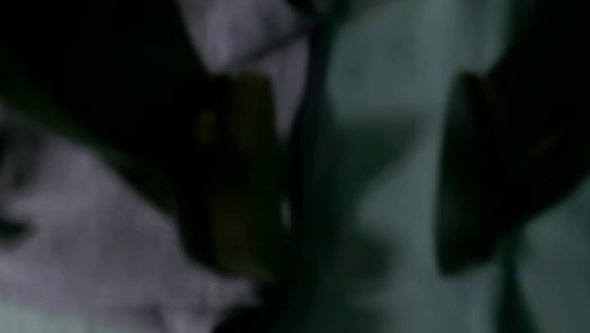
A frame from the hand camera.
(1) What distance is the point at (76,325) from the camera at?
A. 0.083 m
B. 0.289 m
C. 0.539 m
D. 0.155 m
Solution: B
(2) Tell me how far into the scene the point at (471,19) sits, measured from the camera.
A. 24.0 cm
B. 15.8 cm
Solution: B
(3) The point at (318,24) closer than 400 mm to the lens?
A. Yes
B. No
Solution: A
